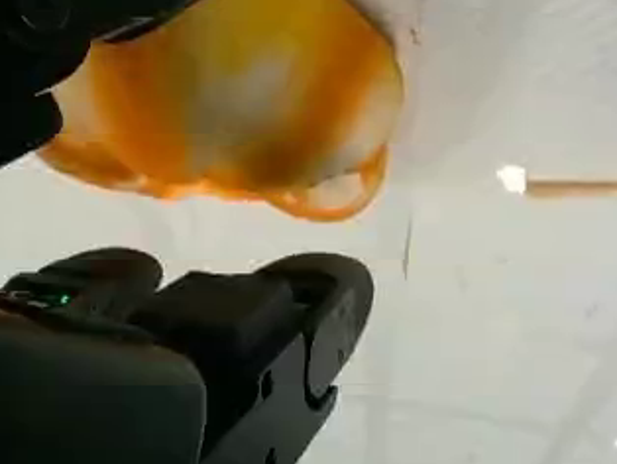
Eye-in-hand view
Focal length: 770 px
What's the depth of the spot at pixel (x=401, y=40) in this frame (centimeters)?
20.0 cm
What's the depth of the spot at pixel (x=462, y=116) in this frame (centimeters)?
21.8 cm
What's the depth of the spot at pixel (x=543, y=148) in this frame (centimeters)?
22.2 cm
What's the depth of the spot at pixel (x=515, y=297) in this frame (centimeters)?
28.3 cm
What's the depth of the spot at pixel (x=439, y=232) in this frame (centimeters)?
26.1 cm
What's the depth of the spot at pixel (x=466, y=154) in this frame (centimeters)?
22.9 cm
